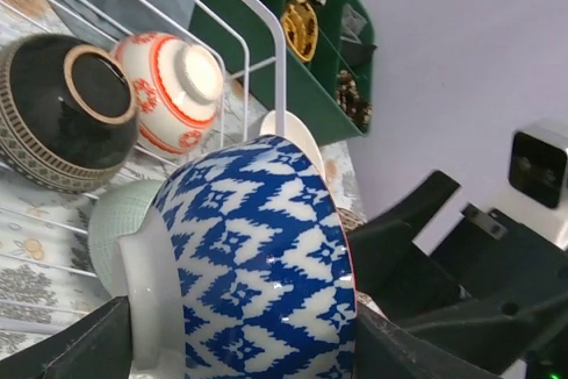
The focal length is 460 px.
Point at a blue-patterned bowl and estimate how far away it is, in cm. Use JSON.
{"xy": [234, 272], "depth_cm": 12.3}
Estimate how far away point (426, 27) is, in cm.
67.1
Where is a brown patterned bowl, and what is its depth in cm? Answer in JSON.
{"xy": [56, 101], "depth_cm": 27.9}
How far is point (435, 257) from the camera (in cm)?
30.9
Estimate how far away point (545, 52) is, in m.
0.592
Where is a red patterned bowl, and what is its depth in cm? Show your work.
Position in the image: (174, 74)
Edges: (158, 32), (192, 148)
Size in pixels = sqrt((192 - 158)^2 + (148 - 32)^2) = 121 px
Real size: about 9.9 cm
Depth = focal length * real size / size in pixels = 460 * 9.9 / 121 = 37.6 cm
